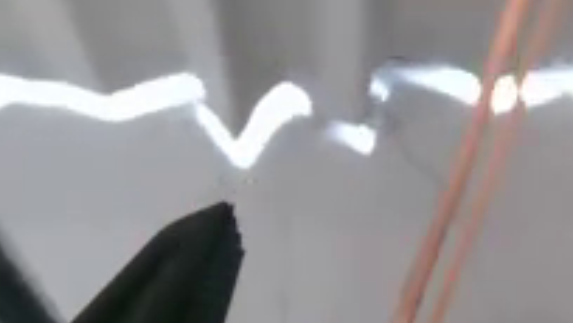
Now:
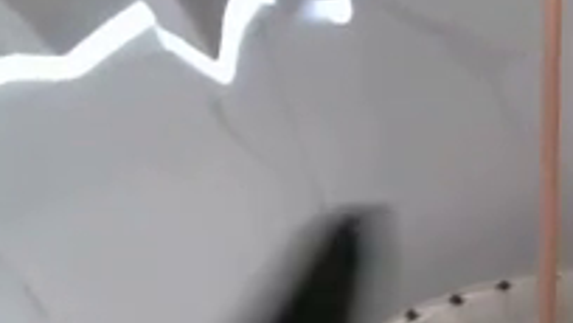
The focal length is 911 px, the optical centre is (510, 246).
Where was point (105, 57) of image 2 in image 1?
[145, 113]
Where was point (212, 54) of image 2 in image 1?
[234, 137]
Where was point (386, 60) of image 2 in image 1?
[386, 193]
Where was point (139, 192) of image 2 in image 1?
[127, 235]
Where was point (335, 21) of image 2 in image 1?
[355, 147]
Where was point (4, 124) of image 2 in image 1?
[31, 139]
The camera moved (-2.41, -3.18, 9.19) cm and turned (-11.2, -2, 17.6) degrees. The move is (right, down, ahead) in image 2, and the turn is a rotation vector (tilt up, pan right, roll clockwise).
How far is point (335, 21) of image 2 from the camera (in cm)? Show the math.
In image 1: (355, 147)
Lens distortion: small
Without the rotation = (355, 147) rotated by (11.2, 2, -17.6) degrees = (331, 14)
Parallax in y = 14 - 21 = -7 px, too small to triangulate
Depth by eye: about 121.1 cm
